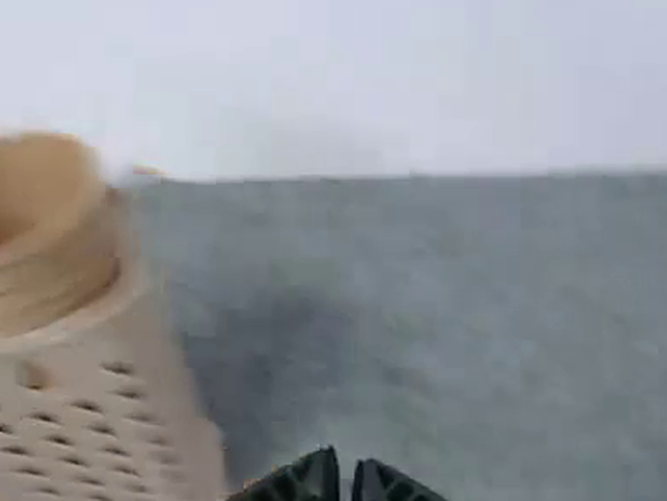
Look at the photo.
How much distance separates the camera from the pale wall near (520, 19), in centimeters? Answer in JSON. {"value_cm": 48.3}
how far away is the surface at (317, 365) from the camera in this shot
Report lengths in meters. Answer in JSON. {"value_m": 0.415}
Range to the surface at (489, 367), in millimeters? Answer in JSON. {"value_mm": 395}
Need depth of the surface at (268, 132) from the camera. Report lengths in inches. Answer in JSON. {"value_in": 22.0}
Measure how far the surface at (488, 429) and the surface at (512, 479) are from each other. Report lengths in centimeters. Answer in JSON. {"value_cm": 2.9}
